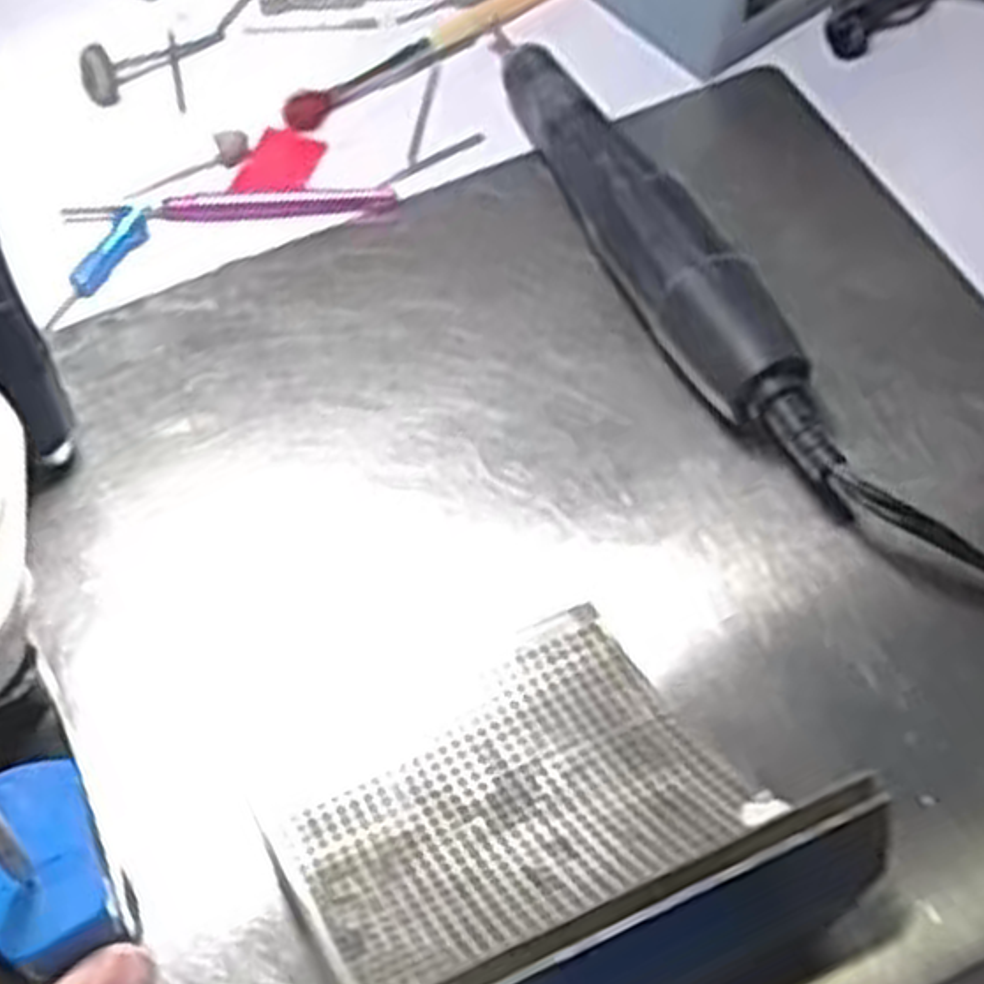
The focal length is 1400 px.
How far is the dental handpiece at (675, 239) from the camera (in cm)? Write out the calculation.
Edges: (521, 43), (774, 405)
Physical size ≈ 12.3 cm
Apparent size = √((774 − 521)² + (405 − 43)²) = 442 px
Distance from the camera = focal length × physical size / apparent size = 1400 × 12.3 / 442 = 39.0 cm
